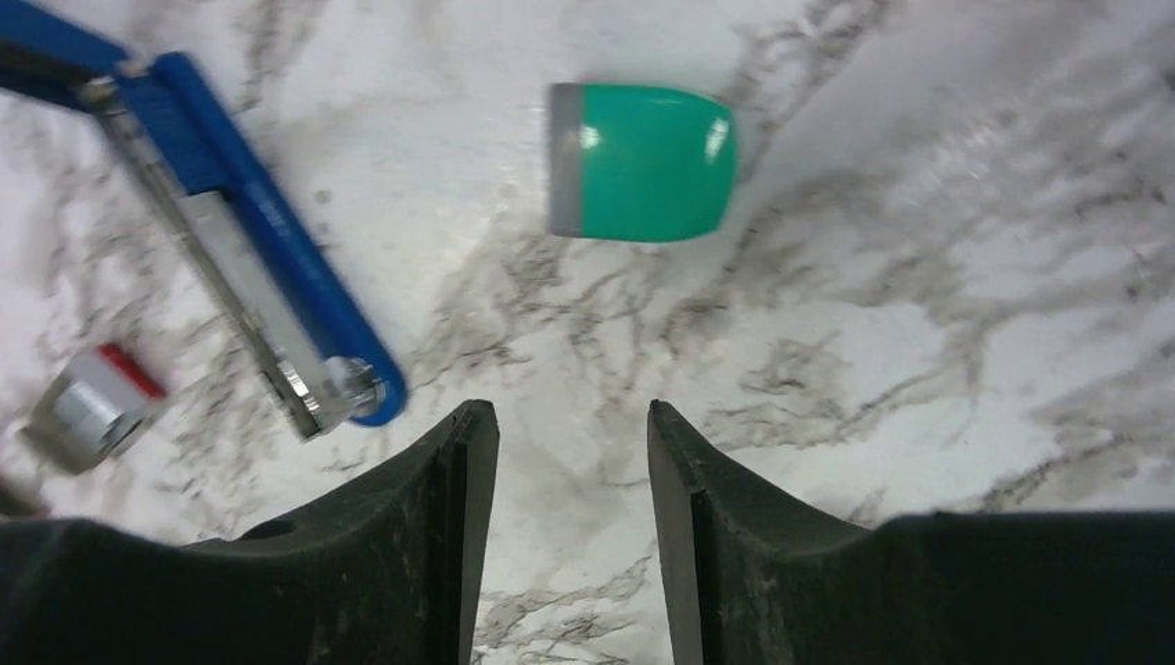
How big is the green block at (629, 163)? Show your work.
Real span ≈ 5.2 cm
Opposite edges: (549, 160), (736, 167)
Apparent span = √((736 - 549)² + (167 - 160)²) = 187 px
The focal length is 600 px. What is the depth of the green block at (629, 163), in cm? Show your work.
Distance from the camera = focal length × real span / apparent span = 600 × 5.2 / 187 = 16.7 cm
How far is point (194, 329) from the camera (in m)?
0.263
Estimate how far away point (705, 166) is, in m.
0.162
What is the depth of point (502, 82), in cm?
18.6
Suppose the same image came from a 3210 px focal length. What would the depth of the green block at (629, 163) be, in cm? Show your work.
Distance from the camera = focal length × real span / apparent span = 3210 × 5.2 / 187 = 89.3 cm
